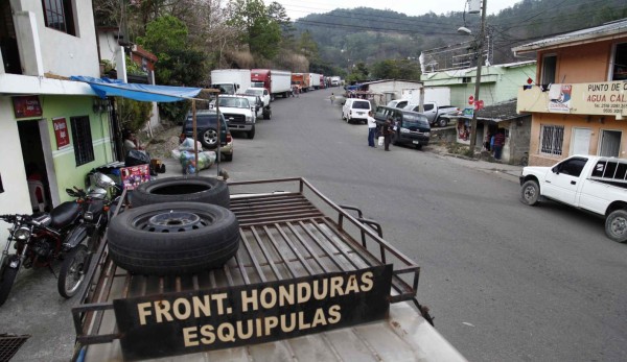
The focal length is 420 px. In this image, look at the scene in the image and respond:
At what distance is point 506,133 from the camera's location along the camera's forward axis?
21.4m

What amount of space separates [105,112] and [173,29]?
16757 mm

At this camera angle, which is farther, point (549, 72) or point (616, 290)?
point (549, 72)

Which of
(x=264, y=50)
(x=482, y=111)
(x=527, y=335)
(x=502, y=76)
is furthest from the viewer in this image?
(x=264, y=50)

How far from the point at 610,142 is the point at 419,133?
8.56 m

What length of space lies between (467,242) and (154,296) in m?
7.61

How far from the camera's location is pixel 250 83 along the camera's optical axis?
35.5 meters

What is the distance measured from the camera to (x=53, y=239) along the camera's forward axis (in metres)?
5.96

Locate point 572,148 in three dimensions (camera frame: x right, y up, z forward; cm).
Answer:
(1048, 131, 1714)

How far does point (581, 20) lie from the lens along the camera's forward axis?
34.3 meters

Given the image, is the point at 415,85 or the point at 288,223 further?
the point at 415,85

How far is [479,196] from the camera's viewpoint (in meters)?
12.9

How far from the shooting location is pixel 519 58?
1451 inches

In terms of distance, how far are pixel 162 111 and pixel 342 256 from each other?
22.7 m

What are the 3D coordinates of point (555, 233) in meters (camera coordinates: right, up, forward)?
(5.51, -1.19, 9.63)

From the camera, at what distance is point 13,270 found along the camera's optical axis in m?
5.30

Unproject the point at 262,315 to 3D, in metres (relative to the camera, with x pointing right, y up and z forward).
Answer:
(-0.28, -0.74, 2.32)

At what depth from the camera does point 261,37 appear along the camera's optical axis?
55.3 metres

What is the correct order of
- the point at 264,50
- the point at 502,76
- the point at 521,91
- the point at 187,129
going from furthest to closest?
the point at 264,50
the point at 502,76
the point at 521,91
the point at 187,129

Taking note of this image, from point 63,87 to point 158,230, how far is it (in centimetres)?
681

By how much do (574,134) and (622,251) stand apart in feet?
32.3

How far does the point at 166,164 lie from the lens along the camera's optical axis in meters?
14.4

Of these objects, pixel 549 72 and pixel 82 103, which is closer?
pixel 82 103
